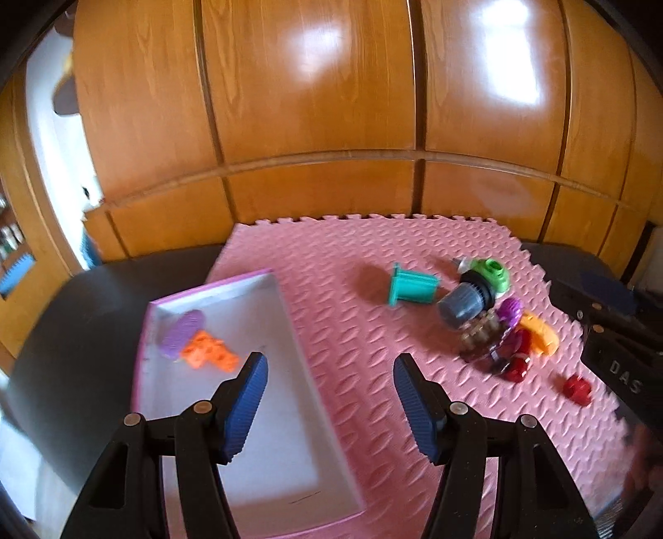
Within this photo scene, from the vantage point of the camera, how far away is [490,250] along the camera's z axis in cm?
39.1

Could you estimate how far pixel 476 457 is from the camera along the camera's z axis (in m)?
0.050

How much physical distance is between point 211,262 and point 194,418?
449 mm

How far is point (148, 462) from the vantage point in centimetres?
4.6

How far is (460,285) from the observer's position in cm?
27.2

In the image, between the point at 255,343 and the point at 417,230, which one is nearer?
the point at 255,343

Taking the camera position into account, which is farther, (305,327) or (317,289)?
(317,289)

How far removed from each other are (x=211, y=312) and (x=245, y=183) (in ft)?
0.905

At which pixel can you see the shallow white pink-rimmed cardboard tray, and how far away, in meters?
(265, 414), 0.212 meters

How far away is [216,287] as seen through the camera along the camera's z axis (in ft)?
1.024

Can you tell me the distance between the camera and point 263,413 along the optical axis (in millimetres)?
212

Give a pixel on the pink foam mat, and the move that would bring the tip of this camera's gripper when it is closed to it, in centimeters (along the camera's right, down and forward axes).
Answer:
[356,373], offset (2.7, 4.9, 11.6)

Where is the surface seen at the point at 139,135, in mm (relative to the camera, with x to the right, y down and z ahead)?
(-399, -323, 347)

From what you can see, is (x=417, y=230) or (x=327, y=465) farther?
(x=417, y=230)

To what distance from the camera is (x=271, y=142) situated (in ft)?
1.297

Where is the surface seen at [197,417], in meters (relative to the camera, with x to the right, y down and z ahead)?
(-0.041, 0.040, 0.065)

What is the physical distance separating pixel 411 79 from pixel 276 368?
0.482m

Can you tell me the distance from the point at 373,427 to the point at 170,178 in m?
0.568

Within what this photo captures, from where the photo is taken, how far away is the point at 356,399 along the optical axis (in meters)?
0.226
